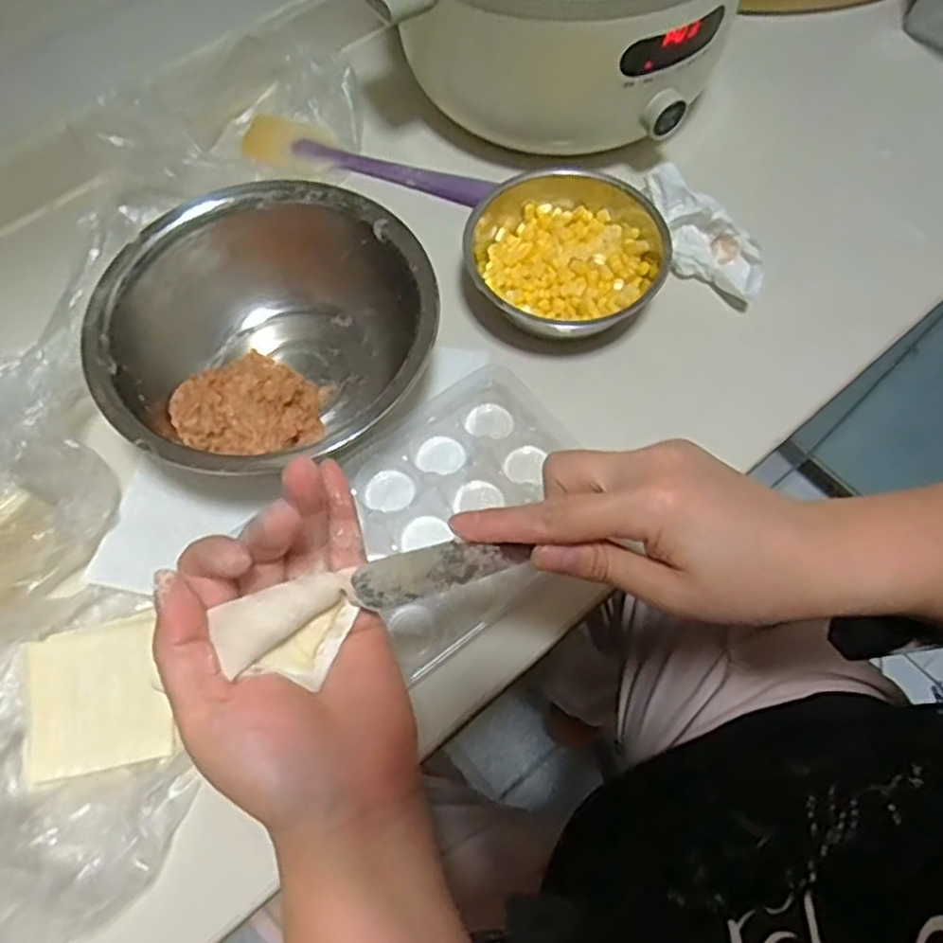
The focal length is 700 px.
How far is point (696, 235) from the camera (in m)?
0.50
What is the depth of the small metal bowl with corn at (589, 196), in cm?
51.1
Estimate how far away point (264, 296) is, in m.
0.43
